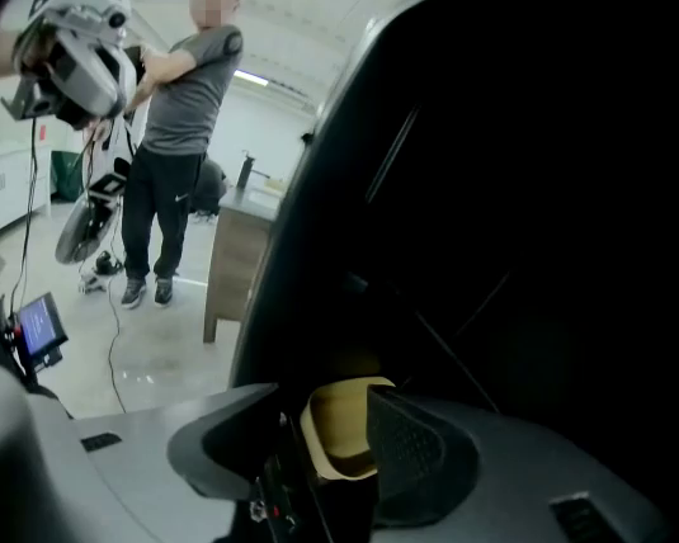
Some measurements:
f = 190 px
how far away is the spot at (170, 357) from the camera in this shot
(in millimetres)
The camera sees the spot at (170, 357) at a depth of 676 mm.
So how far away from us is the spot at (182, 278) in this picture? (in millimetres)
Looking through the camera, the spot at (182, 278) is about 1134 mm away.
Taking depth into account, what's the distance between the spot at (150, 316) and the spot at (159, 281)? (in millimetres)
A straight line from the spot at (150, 316) to the spot at (159, 281) would be 227 mm long.
how much behind the spot at (254, 241) is the spot at (159, 281)
(in millimetres)
Measured from the camera, the spot at (159, 281) sits behind the spot at (254, 241) by 155 mm.
Out of the spot at (150, 316) and the spot at (226, 137), which is closer in?
Between the spot at (226, 137) and the spot at (150, 316), the nearer to the camera turns out to be the spot at (150, 316).
At what distance from the camera does the spot at (232, 165) appear? (in millimetres)
Measured from the camera, the spot at (232, 165) is 3925 mm away.
